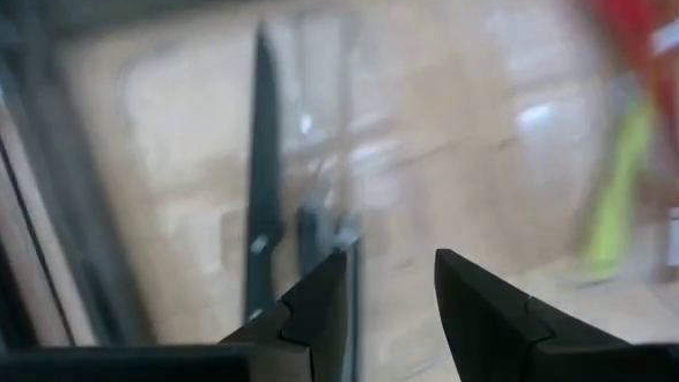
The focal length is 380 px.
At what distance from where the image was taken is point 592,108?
0.764 feet

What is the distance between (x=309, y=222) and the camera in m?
0.213

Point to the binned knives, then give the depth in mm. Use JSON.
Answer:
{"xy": [261, 183], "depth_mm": 208}

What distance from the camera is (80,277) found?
189 millimetres

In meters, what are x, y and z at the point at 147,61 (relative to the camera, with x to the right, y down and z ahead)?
(-0.101, -0.068, 0.201)

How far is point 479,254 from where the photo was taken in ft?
0.740

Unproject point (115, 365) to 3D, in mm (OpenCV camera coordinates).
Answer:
(-22, 17, 36)

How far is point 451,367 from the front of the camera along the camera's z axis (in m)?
0.225

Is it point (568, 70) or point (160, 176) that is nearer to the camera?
point (160, 176)

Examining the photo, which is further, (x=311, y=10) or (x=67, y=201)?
(x=311, y=10)

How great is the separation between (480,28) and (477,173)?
88 mm

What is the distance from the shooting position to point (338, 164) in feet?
0.705

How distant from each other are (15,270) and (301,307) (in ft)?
0.608

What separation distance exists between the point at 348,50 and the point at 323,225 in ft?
0.330

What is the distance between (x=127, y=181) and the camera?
20.2 centimetres

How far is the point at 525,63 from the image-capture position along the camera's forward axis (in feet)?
0.746

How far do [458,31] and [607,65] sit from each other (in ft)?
0.337

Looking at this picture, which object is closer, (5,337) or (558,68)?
(5,337)
